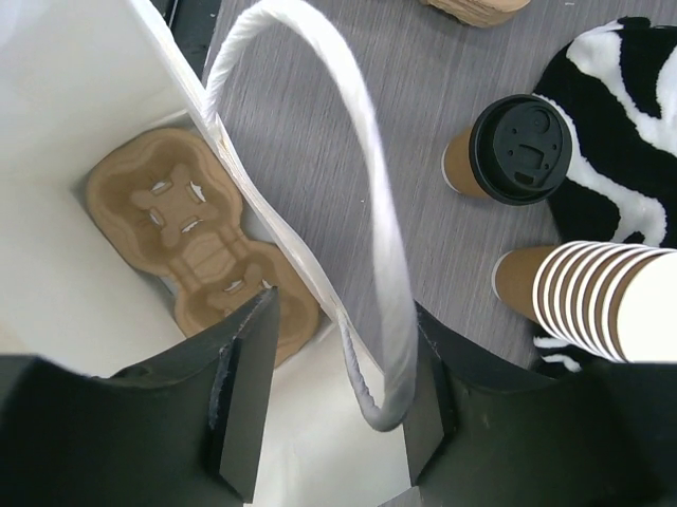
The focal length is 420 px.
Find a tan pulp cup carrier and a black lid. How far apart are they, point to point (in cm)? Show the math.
Tan pulp cup carrier: pixel (163, 200), depth ~ 34.7 cm
Black lid: pixel (520, 137), depth ~ 32.0 cm
Gap across the image ~ 29.3 cm
Depth gap = 34.7 - 32.0 = 2.7 cm
Total distance = sqrt(gap across the image**2 + depth gap**2) = sqrt(29.3**2 + 2.7**2) = 29.4 cm
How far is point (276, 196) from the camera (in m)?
0.39
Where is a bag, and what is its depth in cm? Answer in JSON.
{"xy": [102, 308], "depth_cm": 24.2}
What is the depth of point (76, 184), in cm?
31.0
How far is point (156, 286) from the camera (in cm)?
34.3
